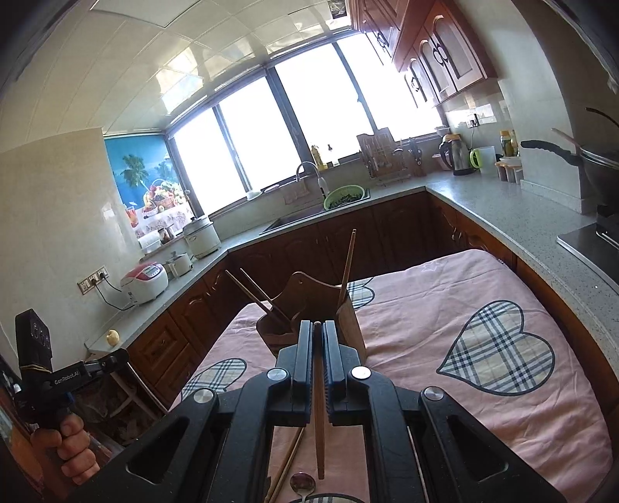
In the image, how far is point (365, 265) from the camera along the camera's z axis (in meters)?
1.47

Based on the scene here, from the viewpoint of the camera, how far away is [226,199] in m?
2.09

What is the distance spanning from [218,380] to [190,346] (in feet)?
2.77

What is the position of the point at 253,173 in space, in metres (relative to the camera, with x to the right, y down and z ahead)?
(-0.529, -0.810, 1.956)

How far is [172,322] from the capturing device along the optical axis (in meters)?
1.05

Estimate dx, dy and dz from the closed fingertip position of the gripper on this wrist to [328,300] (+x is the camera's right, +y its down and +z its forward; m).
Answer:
(0.021, 0.018, 0.230)

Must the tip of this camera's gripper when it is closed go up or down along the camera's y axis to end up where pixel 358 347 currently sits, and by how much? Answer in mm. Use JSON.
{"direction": "down", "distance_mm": 92}

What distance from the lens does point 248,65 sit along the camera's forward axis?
1461 millimetres

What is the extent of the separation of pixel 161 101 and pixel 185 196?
3.356ft

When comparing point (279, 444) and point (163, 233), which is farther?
point (163, 233)

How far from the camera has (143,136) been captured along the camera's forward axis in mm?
1610

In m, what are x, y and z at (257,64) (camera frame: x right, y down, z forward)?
(-0.497, -1.766, 1.488)

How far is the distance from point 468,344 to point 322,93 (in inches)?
79.48

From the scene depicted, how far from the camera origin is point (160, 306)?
100.7cm

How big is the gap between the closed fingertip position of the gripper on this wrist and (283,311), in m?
0.27

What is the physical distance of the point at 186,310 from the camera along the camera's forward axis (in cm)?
116.1

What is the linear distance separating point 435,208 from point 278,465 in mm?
1260

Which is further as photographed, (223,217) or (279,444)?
(223,217)

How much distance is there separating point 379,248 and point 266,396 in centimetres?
140.8

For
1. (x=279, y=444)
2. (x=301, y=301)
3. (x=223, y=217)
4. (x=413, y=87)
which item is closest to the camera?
(x=279, y=444)

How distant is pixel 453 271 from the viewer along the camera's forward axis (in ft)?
1.58

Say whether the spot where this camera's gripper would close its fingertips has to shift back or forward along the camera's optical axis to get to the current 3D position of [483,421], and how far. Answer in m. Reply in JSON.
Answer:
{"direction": "forward", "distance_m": 0.052}

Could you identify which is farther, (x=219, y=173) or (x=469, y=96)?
(x=219, y=173)

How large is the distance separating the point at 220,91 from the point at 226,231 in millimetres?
1386

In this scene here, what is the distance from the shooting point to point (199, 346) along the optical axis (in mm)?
1176

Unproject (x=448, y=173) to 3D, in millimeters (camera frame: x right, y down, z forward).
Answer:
(878, -596, 1290)

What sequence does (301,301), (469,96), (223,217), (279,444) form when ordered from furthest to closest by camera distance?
(223,217)
(469,96)
(301,301)
(279,444)
